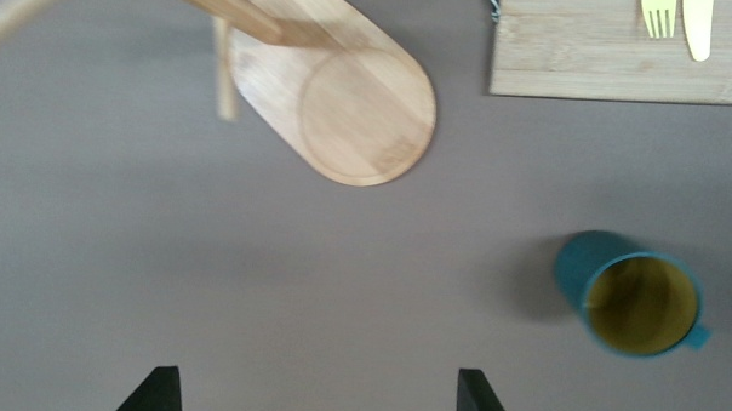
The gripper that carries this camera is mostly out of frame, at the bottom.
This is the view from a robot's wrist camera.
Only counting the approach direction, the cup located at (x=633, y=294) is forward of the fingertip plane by 25.1 centimeters.
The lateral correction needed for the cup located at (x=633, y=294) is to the right.
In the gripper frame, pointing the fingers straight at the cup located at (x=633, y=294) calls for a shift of 26.4 centimeters to the right and 2.8 centimeters down.
